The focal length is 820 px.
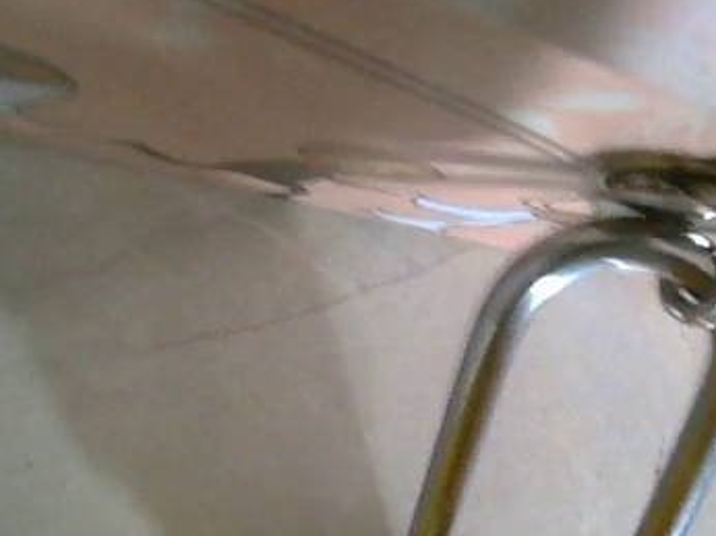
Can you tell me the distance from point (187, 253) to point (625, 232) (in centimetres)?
5.7

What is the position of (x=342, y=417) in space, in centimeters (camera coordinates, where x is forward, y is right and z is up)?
(11.0, -0.2, -2.0)

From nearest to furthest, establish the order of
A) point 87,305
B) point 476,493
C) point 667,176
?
point 667,176 → point 87,305 → point 476,493

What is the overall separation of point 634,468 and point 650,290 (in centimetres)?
3.1

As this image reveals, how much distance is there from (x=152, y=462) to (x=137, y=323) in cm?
1.7

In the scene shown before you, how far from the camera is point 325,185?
0.294ft

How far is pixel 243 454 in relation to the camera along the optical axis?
0.103 m

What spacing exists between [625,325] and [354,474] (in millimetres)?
56

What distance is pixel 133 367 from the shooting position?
9.7 centimetres

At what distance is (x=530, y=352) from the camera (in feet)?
0.413

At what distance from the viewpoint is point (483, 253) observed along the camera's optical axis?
122mm

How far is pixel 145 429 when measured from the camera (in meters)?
0.097

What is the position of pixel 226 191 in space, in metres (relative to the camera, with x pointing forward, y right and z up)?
(0.103, -0.016, 0.009)

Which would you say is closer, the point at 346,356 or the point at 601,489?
the point at 346,356

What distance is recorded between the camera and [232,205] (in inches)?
4.08

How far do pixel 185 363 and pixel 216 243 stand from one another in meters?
0.015

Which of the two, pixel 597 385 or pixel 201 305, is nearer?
pixel 201 305

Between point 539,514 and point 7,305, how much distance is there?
8.4 centimetres

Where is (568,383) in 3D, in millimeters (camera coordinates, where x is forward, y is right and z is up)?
(129, 34, -19)

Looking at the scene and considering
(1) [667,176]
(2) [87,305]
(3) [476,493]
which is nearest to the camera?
(1) [667,176]

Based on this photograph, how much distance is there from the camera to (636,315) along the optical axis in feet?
0.449

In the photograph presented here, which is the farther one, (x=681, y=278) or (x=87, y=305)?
(x=87, y=305)

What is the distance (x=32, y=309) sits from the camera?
0.092 m
